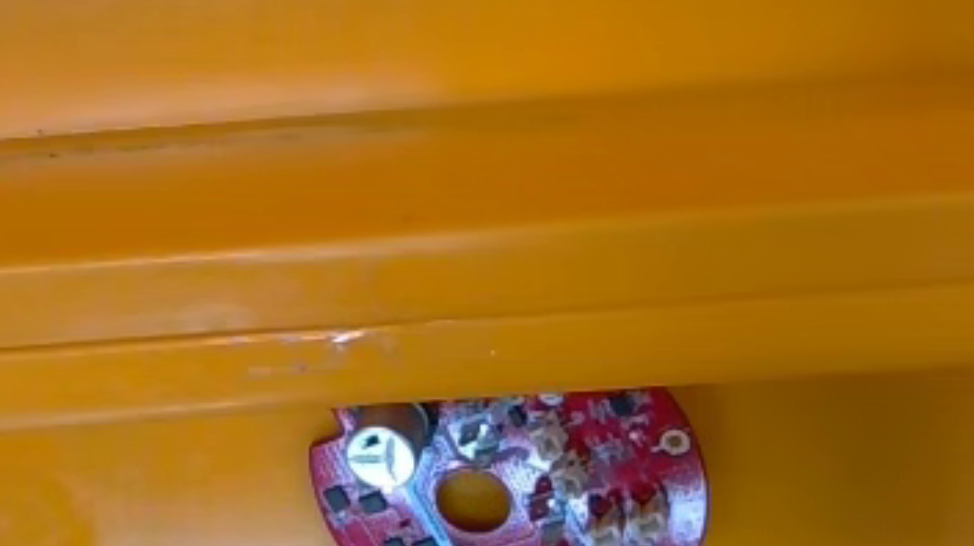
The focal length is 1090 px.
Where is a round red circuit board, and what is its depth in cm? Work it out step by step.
Pixel: (597, 497)
Edges: (336, 539), (707, 506)
Span in pixels = sqrt((707 - 336)^2 + (539 - 506)^2) = 372 px
True span: about 8.9 cm
Distance from the camera = focal length * true span / span in pixels = 1090 * 8.9 / 372 = 26.1 cm
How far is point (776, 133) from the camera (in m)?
0.203
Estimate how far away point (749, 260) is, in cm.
17.3
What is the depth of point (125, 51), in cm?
22.6
